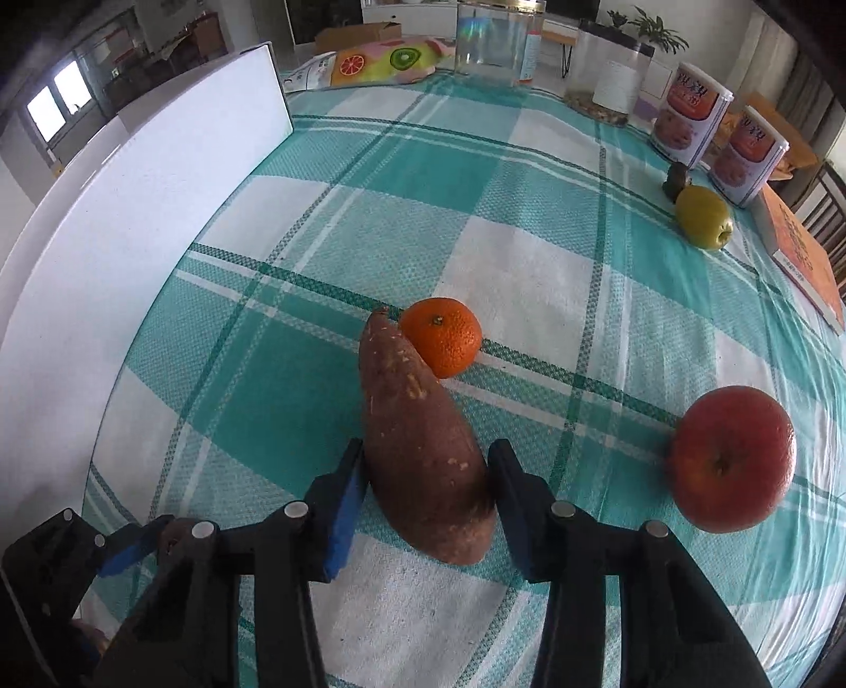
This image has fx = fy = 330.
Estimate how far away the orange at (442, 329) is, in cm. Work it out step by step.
Physical size ~ 3.3 cm
Endpoints: (420, 300), (470, 365)
Size in pixels = sqrt((470 - 420)**2 + (365 - 300)**2) = 82 px
Depth = focal length * physical size / size in pixels = 330 * 3.3 / 82 = 13.3 cm
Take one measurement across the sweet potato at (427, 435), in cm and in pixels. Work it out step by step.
Physical size ~ 3.8 cm
Endpoints: (365, 463), (465, 419)
Size in pixels = sqrt((465 - 365)**2 + (463 - 419)**2) = 109 px
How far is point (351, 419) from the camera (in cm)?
13.6
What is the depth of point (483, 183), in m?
0.188
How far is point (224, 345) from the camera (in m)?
0.150
